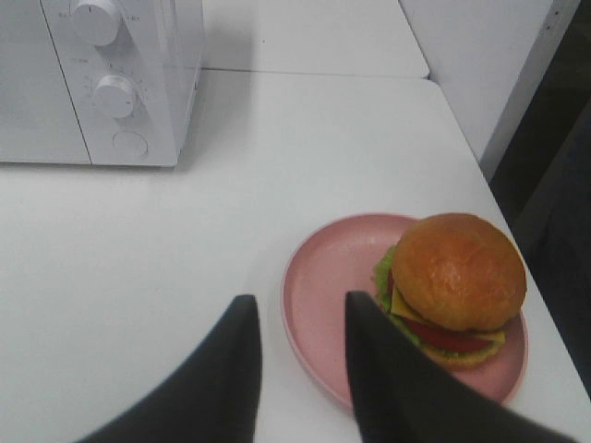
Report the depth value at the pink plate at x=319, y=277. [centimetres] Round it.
44
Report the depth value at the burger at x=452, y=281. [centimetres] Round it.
34
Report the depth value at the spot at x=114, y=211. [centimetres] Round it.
49
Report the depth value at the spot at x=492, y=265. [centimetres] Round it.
34
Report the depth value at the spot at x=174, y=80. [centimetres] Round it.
49
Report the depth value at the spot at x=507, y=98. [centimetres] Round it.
54
